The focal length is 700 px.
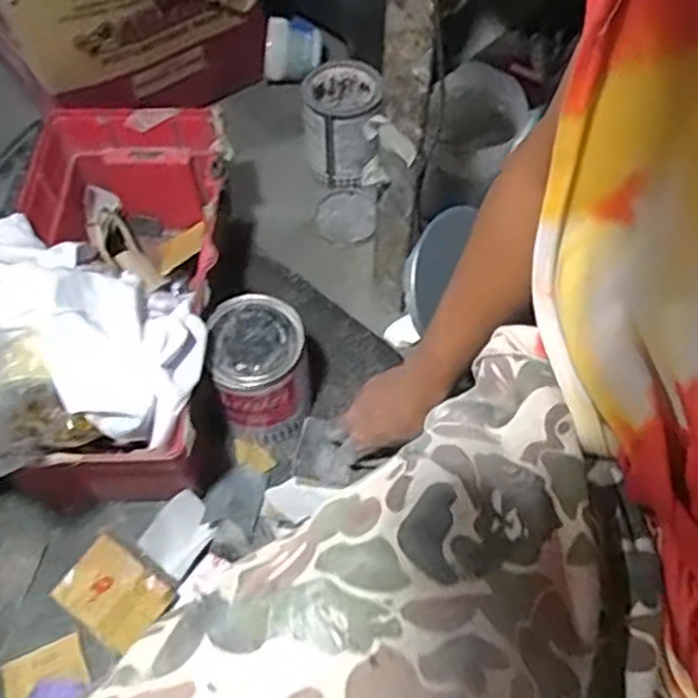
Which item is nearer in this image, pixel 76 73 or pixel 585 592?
pixel 585 592

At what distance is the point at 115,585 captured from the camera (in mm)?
680

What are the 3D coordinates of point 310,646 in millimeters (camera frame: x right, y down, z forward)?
(-14, 104, 246)

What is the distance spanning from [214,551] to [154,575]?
0.230 ft

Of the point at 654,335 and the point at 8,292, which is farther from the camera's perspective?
the point at 8,292

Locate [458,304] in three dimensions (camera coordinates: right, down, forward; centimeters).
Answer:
(8.4, -3.4, 53.6)

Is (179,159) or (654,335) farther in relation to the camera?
(179,159)

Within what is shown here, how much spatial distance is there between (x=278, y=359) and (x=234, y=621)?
0.404m

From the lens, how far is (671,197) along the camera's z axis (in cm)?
29.8

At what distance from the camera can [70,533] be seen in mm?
710

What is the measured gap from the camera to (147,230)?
87.6 cm

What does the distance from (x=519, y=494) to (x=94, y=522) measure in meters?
0.531

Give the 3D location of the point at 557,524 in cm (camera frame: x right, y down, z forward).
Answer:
(9.2, 7.8, 31.3)

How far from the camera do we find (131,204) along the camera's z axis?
2.782 ft

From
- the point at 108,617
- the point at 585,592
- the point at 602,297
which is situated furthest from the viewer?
the point at 108,617

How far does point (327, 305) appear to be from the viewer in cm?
83.6

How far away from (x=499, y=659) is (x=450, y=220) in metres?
0.549

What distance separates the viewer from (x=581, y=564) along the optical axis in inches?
12.15

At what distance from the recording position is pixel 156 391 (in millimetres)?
589

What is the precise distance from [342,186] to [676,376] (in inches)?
26.95

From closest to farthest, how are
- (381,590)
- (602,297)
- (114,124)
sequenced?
(381,590)
(602,297)
(114,124)

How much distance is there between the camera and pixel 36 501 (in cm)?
72.2

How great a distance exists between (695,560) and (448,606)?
0.413ft
